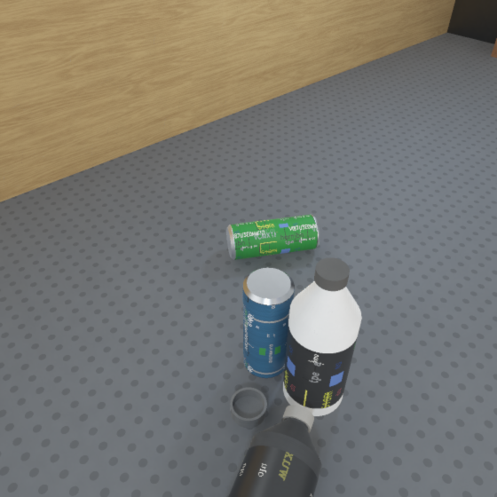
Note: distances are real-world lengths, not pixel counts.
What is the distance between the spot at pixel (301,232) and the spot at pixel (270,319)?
23.6 cm
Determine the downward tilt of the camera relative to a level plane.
41 degrees
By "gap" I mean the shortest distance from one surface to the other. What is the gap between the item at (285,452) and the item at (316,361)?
2.2 cm
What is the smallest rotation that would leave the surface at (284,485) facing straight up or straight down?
18 degrees
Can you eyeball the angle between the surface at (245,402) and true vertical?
89 degrees
